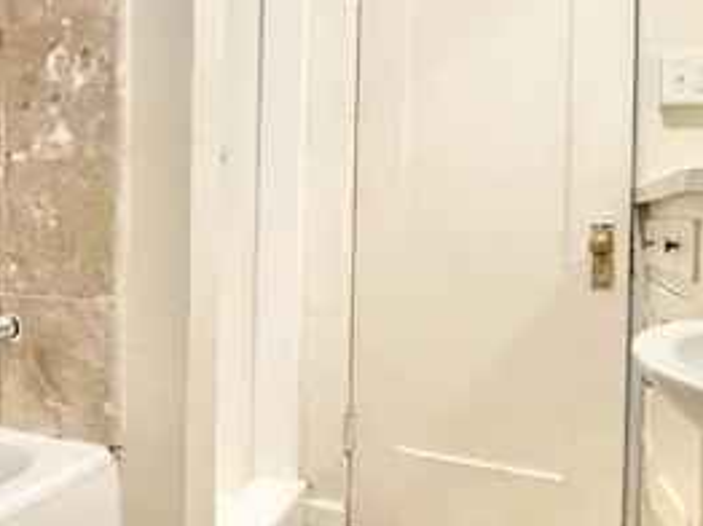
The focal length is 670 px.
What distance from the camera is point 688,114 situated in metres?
1.71

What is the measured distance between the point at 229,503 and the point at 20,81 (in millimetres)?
1177

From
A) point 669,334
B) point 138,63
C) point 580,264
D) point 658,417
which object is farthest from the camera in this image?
point 580,264

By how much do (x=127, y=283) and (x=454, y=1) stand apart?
113 cm

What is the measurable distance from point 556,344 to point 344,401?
56cm

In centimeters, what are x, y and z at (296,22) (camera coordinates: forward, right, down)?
(183, -17, -67)

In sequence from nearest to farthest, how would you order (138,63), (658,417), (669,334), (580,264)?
(669,334), (138,63), (658,417), (580,264)

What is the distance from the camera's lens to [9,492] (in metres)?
0.99

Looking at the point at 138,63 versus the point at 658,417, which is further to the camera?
the point at 658,417

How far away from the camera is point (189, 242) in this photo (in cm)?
120

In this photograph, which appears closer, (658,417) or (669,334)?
(669,334)

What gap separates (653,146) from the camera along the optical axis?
1.72 m

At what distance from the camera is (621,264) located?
1719 mm

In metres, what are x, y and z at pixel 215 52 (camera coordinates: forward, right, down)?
(1.26, -0.28, -0.42)

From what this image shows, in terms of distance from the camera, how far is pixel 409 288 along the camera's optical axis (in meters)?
1.84

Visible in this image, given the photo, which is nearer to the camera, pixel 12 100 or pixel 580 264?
pixel 12 100

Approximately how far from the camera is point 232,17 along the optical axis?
1.87 meters

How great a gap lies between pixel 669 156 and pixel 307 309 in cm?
94

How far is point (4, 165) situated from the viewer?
125cm

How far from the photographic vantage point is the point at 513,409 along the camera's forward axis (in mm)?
1792

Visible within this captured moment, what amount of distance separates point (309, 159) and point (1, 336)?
98 centimetres

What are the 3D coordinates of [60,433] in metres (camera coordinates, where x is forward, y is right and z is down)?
(1.25, -0.58, 0.34)

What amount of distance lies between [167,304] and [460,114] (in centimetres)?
96
